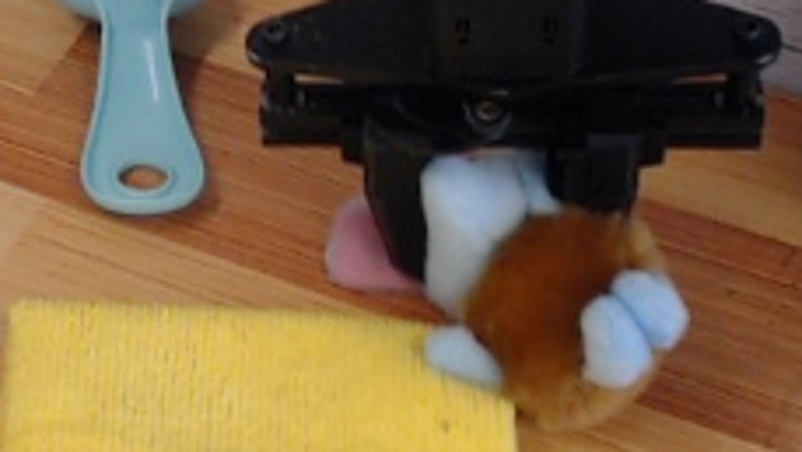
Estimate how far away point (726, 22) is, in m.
0.417
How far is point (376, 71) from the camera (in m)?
0.421
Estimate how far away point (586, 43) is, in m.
0.418
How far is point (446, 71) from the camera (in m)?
0.415
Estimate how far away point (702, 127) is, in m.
0.430
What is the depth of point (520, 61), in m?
0.411
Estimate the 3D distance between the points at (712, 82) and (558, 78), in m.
0.039
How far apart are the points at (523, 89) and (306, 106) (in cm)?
4.9
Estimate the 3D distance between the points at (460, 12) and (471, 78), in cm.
1.9
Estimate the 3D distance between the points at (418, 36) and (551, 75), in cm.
2.8
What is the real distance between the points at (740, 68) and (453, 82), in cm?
5.5
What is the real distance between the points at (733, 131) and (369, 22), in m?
0.077
